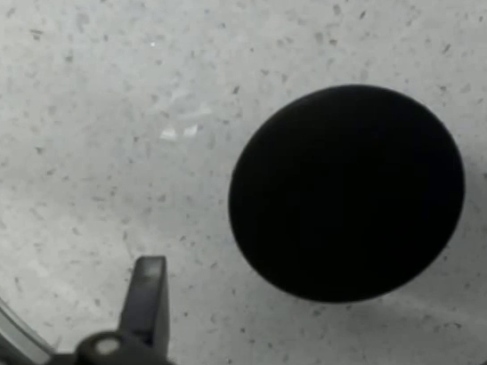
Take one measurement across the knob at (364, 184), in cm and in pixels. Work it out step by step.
Physical span ≈ 5.9 cm
Opposite edges: (238, 248), (453, 140)
Span in the image = √((453 - 238)² + (248 - 140)²) = 241 px
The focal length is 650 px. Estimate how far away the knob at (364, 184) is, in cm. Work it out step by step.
Depth = focal length · physical span / span in the image = 650 · 5.9 / 241 = 15.9 cm
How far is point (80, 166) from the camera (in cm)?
22.6
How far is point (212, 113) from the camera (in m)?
0.221
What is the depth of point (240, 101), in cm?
21.9
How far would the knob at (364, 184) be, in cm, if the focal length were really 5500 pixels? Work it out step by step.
Depth = focal length · physical span / span in the image = 5500 · 5.9 / 241 = 134.6 cm
